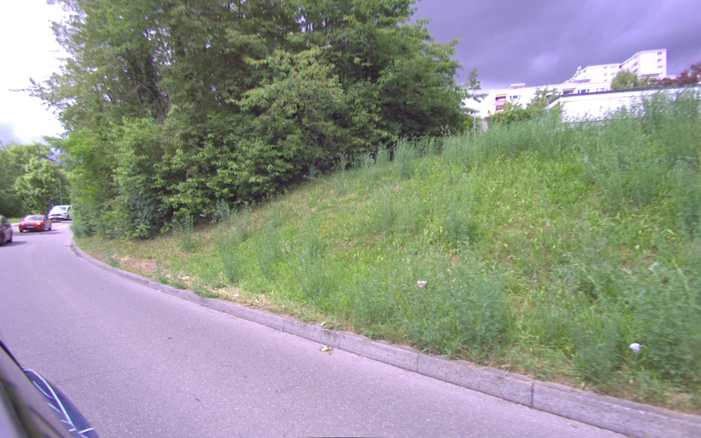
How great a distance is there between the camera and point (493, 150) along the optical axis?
789 cm

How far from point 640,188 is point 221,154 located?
1000 cm

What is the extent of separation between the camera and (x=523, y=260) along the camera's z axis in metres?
4.56

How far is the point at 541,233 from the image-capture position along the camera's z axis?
15.8 feet

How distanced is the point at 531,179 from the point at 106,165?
16457 millimetres

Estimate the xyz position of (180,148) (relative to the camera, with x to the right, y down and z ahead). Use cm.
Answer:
(-491, -200, 1086)

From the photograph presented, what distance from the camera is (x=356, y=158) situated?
1076 cm

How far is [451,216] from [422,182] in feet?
6.26

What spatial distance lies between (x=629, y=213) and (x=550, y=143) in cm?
304

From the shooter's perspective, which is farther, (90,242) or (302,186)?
(90,242)

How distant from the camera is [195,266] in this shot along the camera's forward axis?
8581 millimetres

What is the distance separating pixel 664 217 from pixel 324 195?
6.68 meters

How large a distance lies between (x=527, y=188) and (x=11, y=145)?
7826 cm

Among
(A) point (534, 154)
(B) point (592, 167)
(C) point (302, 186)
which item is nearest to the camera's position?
(B) point (592, 167)

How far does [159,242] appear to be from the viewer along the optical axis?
1171 cm

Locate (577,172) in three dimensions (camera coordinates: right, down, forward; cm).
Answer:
(364, -69, 570)

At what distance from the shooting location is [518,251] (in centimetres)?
472

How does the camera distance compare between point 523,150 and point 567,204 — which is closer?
point 567,204

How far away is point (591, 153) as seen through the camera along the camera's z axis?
5.28 m

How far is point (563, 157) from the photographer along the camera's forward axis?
638cm

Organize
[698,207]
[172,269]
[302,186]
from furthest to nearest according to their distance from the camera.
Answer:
[302,186] → [172,269] → [698,207]

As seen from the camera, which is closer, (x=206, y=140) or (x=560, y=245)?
(x=560, y=245)

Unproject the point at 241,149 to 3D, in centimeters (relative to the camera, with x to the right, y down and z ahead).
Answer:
(-298, -193, 1052)
